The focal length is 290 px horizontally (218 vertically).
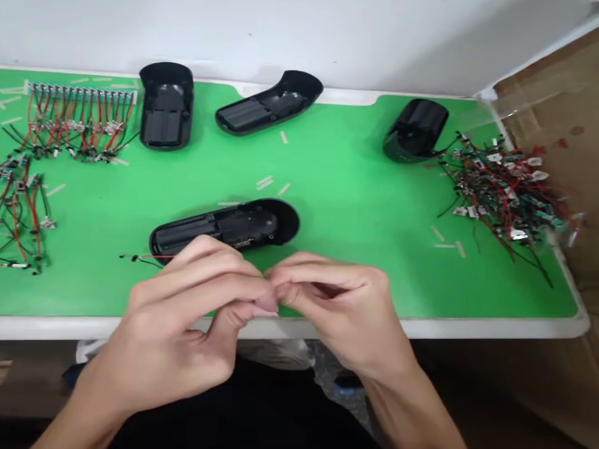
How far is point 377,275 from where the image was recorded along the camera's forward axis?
0.232 meters

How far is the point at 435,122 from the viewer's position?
0.377 metres

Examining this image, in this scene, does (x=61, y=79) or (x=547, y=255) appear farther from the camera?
(x=547, y=255)

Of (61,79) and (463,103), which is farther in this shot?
(463,103)

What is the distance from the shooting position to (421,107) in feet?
1.242

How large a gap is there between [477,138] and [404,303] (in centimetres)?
29.1

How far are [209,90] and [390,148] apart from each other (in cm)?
25.0

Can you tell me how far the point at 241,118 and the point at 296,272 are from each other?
0.744 ft

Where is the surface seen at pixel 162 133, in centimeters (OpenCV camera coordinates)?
(-14.6, -12.7, 27.9)

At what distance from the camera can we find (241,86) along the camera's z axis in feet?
1.144

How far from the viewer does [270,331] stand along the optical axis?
305mm

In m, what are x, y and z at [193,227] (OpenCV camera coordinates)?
(-0.101, 0.004, 0.270)

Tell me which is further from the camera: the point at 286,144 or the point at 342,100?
the point at 342,100

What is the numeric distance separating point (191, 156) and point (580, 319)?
0.469 m

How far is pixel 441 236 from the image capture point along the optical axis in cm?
37.1

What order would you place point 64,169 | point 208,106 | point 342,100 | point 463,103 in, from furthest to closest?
point 463,103
point 342,100
point 208,106
point 64,169

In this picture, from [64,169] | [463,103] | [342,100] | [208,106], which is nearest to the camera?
[64,169]

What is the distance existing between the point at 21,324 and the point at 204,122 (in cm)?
32.1

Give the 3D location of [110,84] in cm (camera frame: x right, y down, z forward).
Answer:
(-23.4, -22.9, 29.8)

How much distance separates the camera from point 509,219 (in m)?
0.383

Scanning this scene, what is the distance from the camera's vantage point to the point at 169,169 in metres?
0.299

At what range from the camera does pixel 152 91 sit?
290 mm

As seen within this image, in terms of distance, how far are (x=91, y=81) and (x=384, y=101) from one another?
38.7cm
